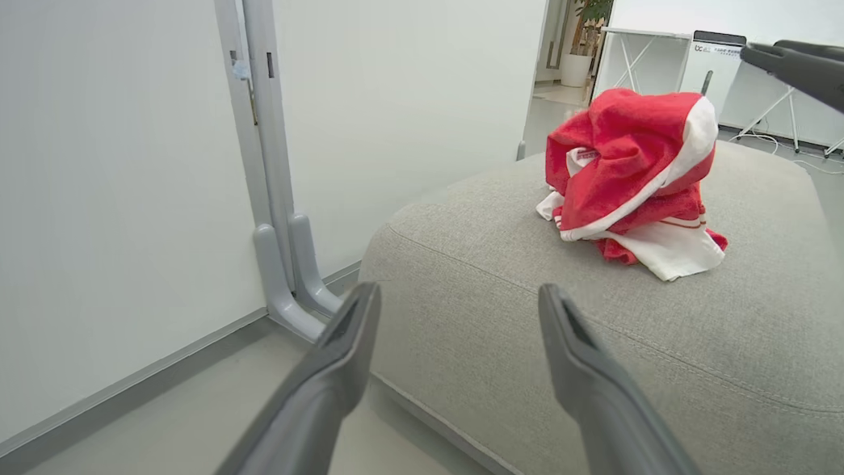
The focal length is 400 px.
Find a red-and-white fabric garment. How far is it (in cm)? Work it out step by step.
Position in the image: (628, 159)
Opposite edges: (629, 264), (639, 94)
Apparent size = √((639 − 629)² + (264 − 94)²) = 170 px
Actual size ≈ 15.0 cm
Distance from the camera = focal length × actual size / apparent size = 400 × 15.0 / 170 = 35.3 cm
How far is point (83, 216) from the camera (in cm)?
43.3
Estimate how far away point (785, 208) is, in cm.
57.5
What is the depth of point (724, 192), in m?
0.59
